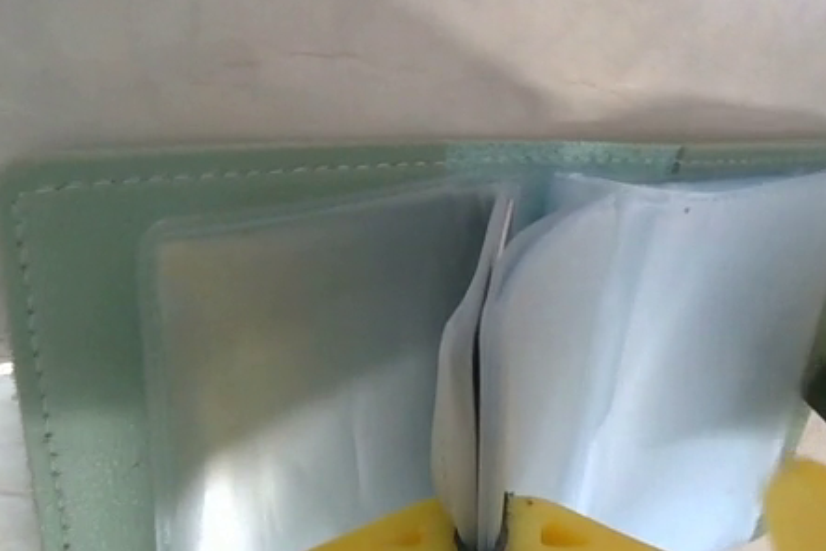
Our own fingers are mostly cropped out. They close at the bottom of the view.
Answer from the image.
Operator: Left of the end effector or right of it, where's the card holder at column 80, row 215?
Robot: Hmm, left.
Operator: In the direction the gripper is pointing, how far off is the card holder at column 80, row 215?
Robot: Roughly 17 mm ahead of the tips.
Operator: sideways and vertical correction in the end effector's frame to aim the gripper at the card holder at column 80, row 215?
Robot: Shift 51 mm left and 37 mm up.
